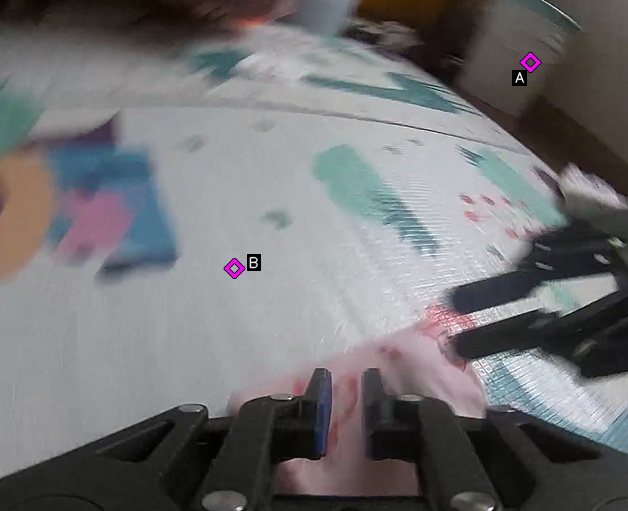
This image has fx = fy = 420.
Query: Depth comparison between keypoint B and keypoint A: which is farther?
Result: keypoint A
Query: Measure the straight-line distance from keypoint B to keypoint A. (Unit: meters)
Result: approx. 1.372m
